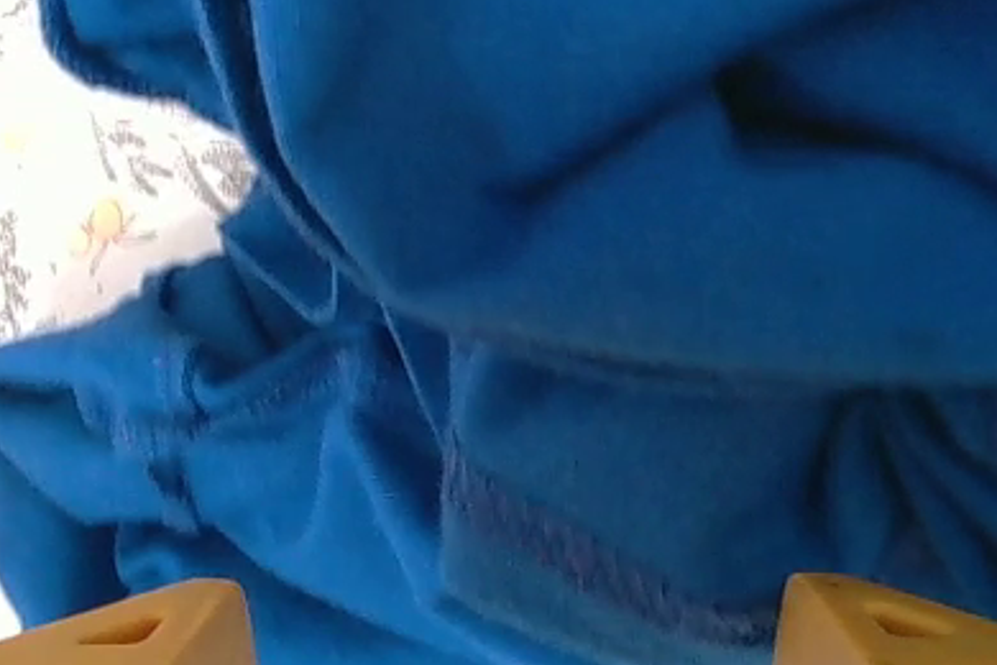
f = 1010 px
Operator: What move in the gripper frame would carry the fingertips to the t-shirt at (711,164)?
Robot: Move 0.7 inches right, 1.6 inches up and 0.5 inches forward.
